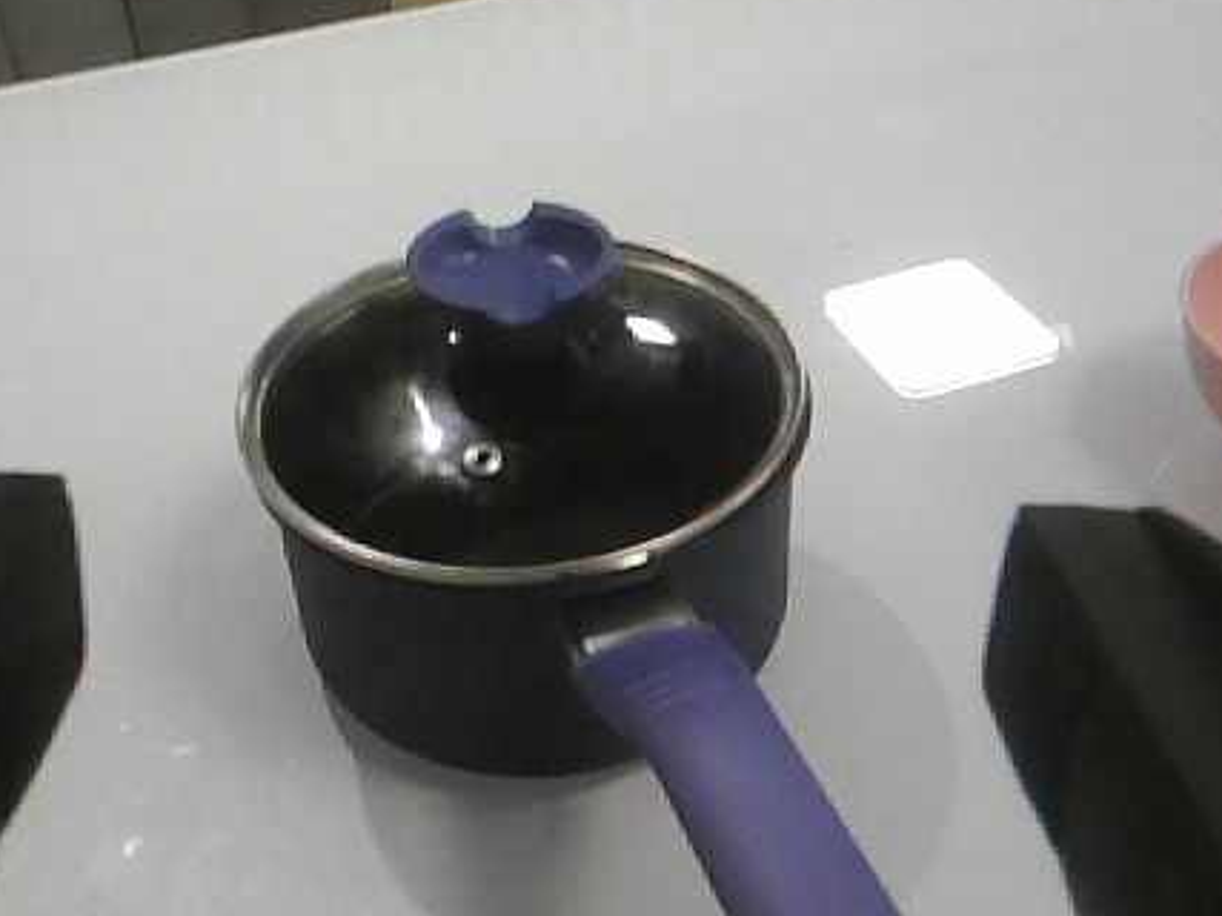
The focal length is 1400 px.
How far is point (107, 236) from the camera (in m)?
0.699
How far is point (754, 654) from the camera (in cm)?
42.2
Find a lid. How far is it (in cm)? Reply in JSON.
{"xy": [542, 396], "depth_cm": 40.1}
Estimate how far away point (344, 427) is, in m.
0.423
